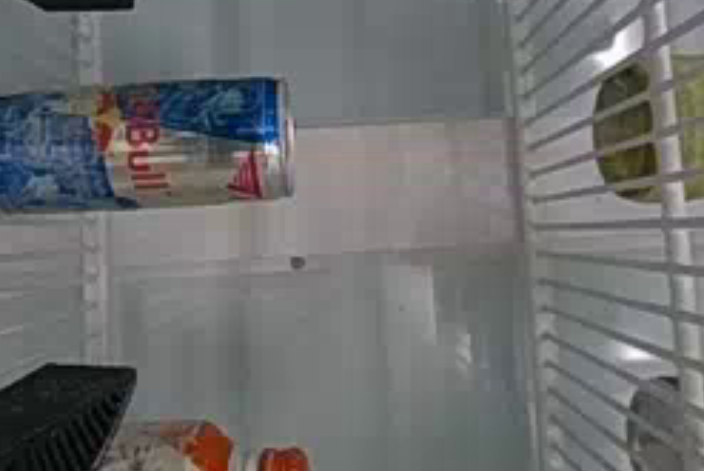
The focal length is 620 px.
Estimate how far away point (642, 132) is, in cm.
25.5
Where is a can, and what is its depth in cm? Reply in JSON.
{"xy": [178, 144], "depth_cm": 23.8}
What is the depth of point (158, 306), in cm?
40.6
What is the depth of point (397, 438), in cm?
40.2
